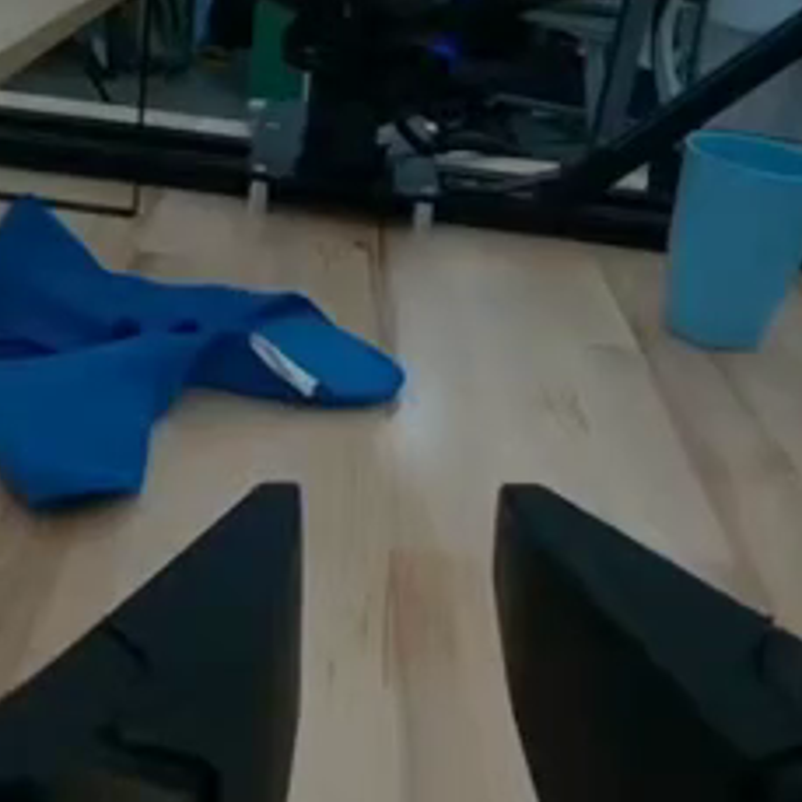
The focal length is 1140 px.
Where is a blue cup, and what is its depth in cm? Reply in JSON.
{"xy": [754, 183], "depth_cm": 57.1}
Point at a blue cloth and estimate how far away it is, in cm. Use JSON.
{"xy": [78, 344], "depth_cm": 49.4}
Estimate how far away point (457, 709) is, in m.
0.343
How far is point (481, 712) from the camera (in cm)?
34.3
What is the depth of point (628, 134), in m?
0.728
